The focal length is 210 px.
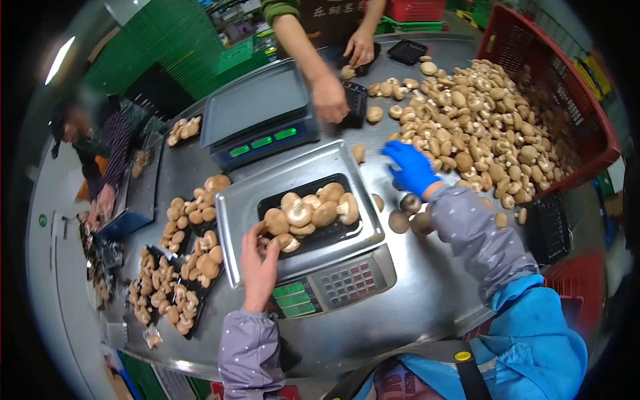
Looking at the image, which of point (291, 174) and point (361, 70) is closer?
point (291, 174)

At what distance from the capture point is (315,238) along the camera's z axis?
0.39 meters

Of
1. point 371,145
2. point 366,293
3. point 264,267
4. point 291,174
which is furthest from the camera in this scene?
point 371,145

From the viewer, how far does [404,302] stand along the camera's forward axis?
42.6cm

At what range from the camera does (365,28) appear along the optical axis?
1.637 ft

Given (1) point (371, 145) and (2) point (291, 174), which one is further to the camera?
(1) point (371, 145)

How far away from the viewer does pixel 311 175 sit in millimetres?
436

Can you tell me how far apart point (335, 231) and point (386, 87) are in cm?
49.7

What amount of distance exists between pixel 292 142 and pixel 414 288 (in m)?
0.51

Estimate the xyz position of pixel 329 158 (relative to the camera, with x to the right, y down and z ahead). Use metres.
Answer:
(0.007, -0.099, 0.444)

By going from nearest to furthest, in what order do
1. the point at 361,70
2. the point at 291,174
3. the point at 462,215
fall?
the point at 462,215 → the point at 291,174 → the point at 361,70

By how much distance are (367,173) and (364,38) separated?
0.47 meters

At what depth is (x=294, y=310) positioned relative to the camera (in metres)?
0.41

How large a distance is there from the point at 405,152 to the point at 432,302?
36.8 centimetres

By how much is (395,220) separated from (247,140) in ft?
1.45

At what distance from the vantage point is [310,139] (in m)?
0.57

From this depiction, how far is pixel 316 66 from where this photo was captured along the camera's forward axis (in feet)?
1.36

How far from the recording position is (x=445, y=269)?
0.42 m

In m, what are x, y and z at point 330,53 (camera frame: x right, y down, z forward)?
(0.016, -0.598, 0.661)

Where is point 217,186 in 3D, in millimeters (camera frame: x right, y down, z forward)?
(-315, -52, 534)

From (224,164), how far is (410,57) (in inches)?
31.85

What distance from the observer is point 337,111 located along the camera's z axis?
0.47 m
